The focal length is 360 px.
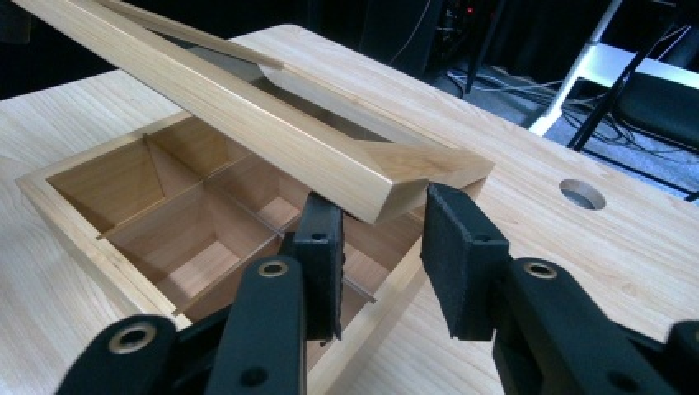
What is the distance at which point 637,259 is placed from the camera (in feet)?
1.106

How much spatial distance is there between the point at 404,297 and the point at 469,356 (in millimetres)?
60

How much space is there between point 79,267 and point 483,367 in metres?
0.301

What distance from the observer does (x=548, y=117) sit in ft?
5.484

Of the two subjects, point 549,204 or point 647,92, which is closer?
point 549,204

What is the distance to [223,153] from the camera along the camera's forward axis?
341 millimetres

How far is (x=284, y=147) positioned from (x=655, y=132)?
1.199m

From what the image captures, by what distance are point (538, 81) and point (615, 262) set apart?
1951 mm

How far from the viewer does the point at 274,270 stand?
0.070 meters

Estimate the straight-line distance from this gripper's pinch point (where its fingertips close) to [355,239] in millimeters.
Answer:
184

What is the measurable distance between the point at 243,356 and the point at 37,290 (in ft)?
0.944

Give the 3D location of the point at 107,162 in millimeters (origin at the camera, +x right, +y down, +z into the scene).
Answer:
(-171, -25, 252)

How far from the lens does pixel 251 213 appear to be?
22.7 cm

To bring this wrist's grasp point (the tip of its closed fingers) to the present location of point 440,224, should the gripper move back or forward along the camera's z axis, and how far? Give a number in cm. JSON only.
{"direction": "back", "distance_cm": 2.5}

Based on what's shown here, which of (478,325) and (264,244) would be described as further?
(264,244)

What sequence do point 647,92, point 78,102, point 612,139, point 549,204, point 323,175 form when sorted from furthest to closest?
point 612,139, point 647,92, point 78,102, point 549,204, point 323,175

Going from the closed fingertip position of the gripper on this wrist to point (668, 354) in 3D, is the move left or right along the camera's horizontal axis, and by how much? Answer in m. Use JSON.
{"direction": "right", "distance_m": 0.043}

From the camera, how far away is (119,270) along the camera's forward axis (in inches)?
7.33

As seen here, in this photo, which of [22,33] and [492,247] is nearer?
[492,247]

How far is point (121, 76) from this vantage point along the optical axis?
1.508 feet

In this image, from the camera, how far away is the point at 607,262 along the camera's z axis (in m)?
0.330

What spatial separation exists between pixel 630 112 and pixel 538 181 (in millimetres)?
819

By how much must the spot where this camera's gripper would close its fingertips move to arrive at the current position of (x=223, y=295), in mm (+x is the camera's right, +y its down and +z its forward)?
(-79, 48, 86)

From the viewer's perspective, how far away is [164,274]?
0.841ft

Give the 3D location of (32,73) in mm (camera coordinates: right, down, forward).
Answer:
(-761, -298, 855)

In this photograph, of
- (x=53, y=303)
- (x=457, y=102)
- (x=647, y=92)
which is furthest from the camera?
(x=647, y=92)

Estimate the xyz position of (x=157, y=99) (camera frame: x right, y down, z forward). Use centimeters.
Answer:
(-23.2, -11.8, 43.2)
